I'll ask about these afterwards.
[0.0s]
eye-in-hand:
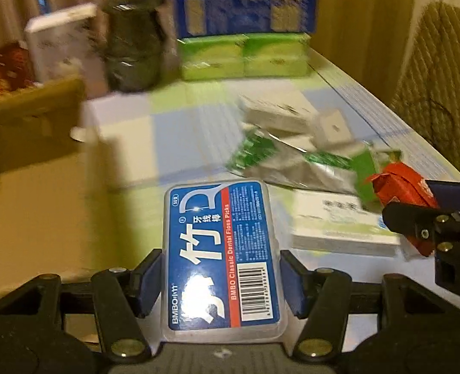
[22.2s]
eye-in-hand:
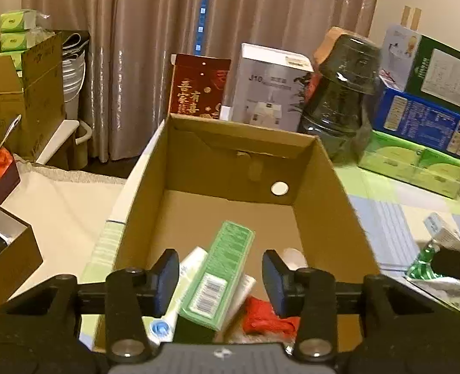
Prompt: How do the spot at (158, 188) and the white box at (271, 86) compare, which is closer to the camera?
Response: The spot at (158, 188).

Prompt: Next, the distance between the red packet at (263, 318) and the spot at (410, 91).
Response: 510 millimetres.

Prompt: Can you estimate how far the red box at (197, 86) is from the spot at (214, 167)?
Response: 190 millimetres.

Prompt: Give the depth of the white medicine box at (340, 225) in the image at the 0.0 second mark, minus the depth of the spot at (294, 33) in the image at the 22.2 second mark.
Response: -1065 millimetres.

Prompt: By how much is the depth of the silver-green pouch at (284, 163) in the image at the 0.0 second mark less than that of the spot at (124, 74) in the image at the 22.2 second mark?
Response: 1096 millimetres.

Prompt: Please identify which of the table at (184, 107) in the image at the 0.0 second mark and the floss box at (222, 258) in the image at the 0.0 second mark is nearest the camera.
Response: The floss box.

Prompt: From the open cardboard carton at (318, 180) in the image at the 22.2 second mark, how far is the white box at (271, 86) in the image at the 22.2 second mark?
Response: 240 millimetres.

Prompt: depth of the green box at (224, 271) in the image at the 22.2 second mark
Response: 244 millimetres.

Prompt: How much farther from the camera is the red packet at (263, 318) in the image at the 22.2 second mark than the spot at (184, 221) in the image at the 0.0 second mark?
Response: 174 millimetres.

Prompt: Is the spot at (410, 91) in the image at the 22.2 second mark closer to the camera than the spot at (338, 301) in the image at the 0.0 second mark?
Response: No.

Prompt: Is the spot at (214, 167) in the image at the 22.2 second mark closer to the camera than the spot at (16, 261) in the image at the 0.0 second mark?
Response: No.

